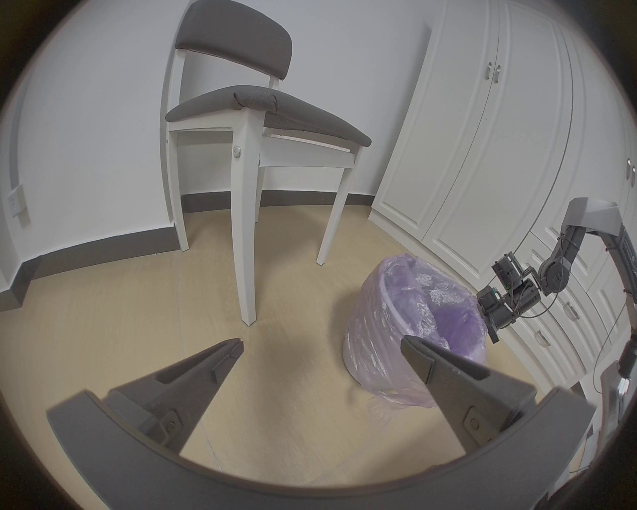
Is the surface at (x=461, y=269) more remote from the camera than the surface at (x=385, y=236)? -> No.
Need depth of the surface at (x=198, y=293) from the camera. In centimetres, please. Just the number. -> 40.6
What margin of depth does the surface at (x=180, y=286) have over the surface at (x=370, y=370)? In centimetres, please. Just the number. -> 14.3
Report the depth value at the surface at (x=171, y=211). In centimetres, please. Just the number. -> 42.5
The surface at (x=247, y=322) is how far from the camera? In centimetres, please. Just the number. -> 37.1
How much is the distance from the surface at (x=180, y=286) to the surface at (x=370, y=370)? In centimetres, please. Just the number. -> 50.8
